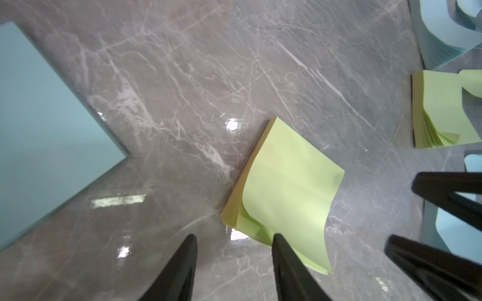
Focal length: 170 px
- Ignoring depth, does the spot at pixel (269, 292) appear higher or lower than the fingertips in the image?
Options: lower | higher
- lower
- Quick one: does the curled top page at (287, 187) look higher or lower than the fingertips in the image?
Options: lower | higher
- higher
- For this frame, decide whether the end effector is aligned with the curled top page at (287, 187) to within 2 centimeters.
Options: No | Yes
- No
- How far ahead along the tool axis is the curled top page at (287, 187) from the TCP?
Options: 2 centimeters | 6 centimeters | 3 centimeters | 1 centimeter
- 3 centimeters
